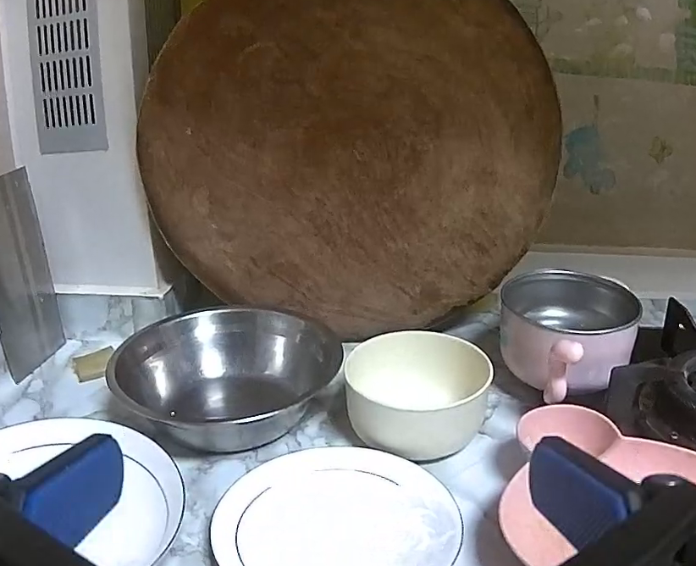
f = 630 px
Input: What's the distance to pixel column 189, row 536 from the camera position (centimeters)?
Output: 39.6 centimeters
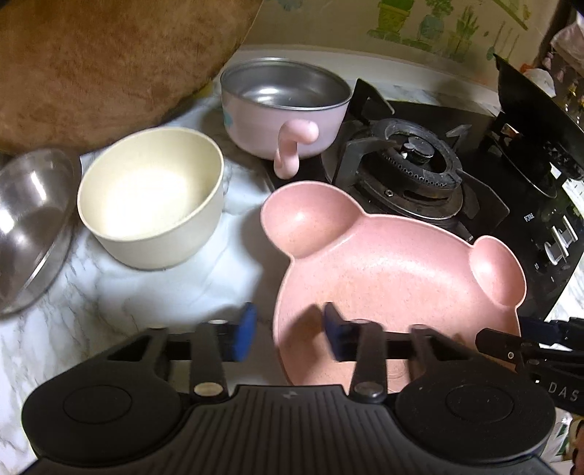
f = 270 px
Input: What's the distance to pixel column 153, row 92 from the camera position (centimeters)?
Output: 25.0 centimeters
